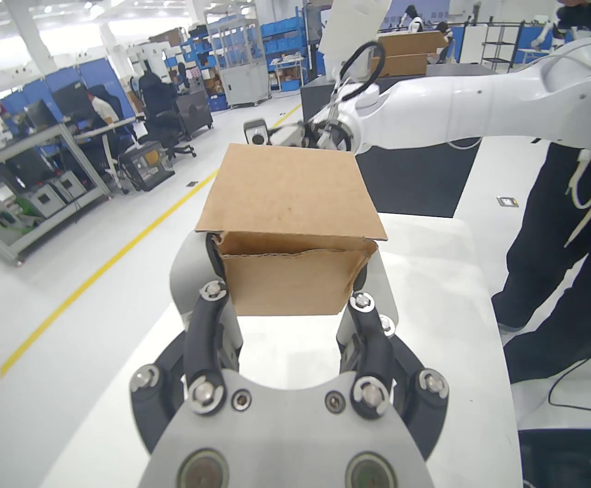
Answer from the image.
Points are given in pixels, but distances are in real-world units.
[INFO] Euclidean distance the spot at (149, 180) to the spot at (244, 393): 314.0 cm
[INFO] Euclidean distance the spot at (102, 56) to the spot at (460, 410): 724.3 cm
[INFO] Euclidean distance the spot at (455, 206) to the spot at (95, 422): 141.1 cm
